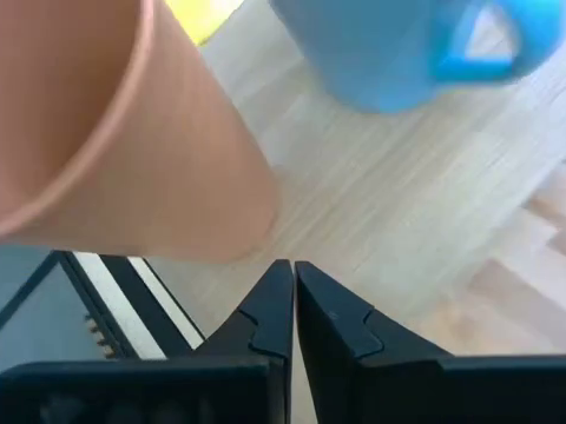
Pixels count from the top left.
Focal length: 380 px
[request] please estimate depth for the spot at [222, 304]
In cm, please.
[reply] About 19.0cm.
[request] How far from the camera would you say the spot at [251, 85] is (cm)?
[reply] The spot at [251, 85] sits about 22.0cm away.
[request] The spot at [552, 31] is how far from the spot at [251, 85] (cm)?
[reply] It's about 14.7cm.
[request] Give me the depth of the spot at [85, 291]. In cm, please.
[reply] The camera is 40.5cm from the spot at [85, 291].
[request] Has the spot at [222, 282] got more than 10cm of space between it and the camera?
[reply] Yes.
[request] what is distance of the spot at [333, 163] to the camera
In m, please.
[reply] Roughly 0.191m.
